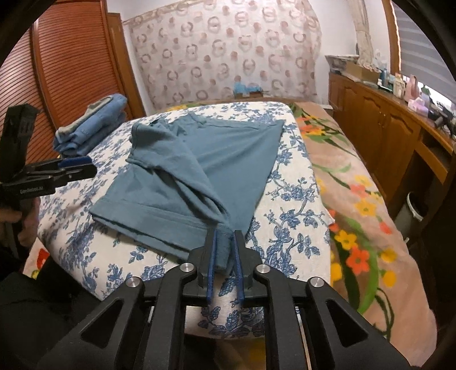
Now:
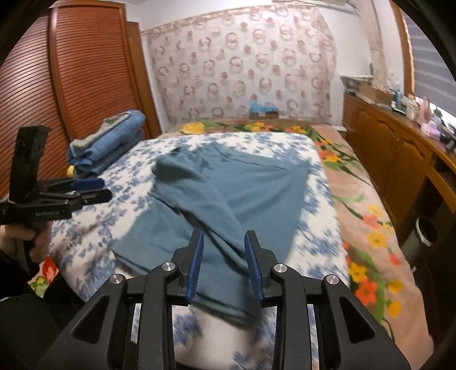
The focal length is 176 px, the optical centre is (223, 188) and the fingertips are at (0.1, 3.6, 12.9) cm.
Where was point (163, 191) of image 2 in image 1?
[139, 155]
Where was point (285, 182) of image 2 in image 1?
[257, 139]
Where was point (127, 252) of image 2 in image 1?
[103, 211]
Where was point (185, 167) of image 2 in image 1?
[158, 129]
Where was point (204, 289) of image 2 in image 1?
[172, 238]
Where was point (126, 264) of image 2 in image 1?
[102, 223]
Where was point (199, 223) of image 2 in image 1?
[168, 176]
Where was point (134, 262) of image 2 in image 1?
[108, 219]
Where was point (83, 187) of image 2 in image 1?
[68, 165]
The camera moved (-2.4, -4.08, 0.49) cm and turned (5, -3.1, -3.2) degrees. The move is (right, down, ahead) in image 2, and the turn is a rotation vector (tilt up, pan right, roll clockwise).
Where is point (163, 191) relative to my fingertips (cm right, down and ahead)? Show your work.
In image 1: (139, 155)
Lens distortion: too large to triangulate
Depth by eye ≈ 25.6 cm
Right of the camera ≈ -9.0 cm
Down from the camera ≈ 0.4 cm
Offset = (right, down, depth) − fingertips = (-9.0, 0.4, 25.6) − (0.1, 3.6, 12.9) = (-9.1, -3.2, 12.7) cm
Between the fingers? no
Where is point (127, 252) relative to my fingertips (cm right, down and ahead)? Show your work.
In image 1: (103, 211)
Lens distortion: too large to triangulate
Depth by eye ≈ 17.8 cm
Right of the camera ≈ -11.4 cm
Down from the camera ≈ 7.7 cm
Offset = (right, down, depth) − fingertips = (-11.4, 7.7, 17.8) − (0.1, 3.6, 12.9) = (-11.5, 4.1, 4.9) cm
Between the fingers? no
